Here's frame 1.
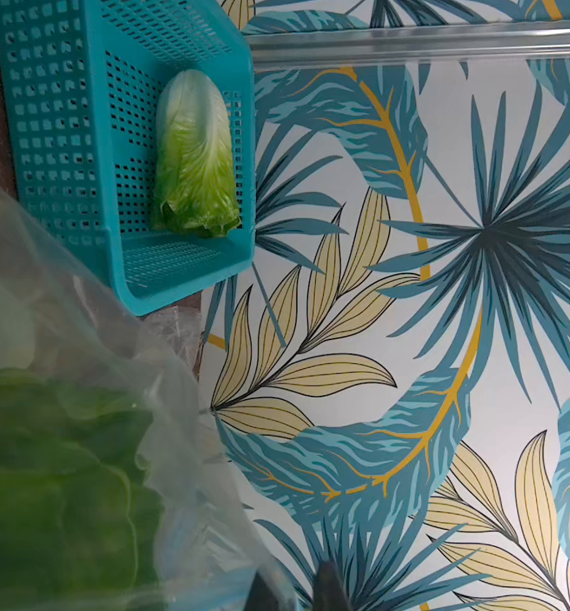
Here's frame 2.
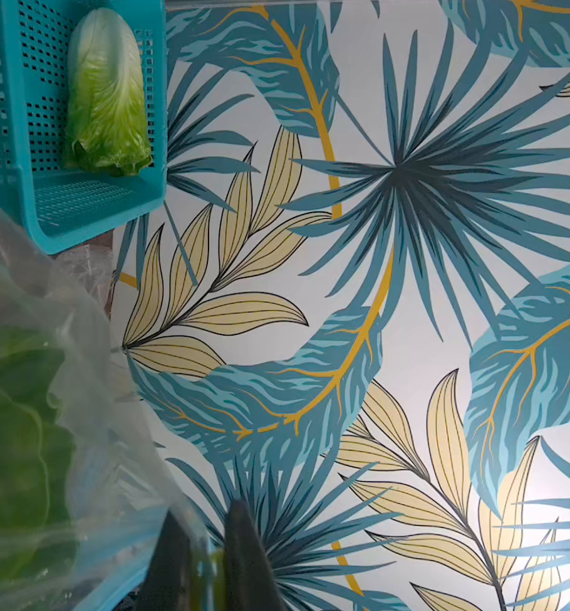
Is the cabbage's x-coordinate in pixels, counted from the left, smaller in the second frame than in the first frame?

yes

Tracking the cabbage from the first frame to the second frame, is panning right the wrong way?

yes

